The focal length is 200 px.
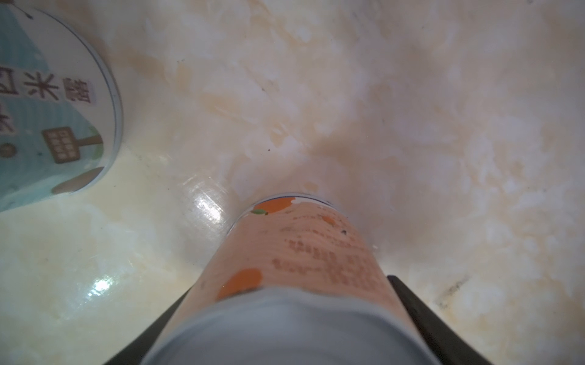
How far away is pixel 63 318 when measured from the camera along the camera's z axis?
10.8cm

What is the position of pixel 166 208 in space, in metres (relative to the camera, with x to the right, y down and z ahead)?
(-0.062, 0.016, 0.098)

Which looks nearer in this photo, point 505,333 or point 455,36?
point 455,36

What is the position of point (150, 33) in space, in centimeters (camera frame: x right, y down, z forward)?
(-6.0, -5.4, 8.4)

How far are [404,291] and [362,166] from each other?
0.167 feet

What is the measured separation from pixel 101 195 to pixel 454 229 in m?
0.17

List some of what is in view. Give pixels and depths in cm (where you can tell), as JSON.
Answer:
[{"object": "floor", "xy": [411, 126], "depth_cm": 9.5}, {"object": "orange can", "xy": [301, 246]}]

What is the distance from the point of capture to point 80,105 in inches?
2.91

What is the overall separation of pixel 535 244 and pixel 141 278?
206 millimetres

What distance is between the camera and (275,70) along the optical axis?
8.9cm

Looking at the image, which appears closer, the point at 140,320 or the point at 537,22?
the point at 537,22

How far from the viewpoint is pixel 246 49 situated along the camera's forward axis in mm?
87

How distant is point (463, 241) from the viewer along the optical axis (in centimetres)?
10.6

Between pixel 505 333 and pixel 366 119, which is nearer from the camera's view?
pixel 366 119

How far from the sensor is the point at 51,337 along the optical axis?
11.0cm

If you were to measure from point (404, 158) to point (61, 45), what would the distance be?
14.1 cm

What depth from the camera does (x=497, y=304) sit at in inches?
4.49

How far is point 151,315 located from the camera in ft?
0.36
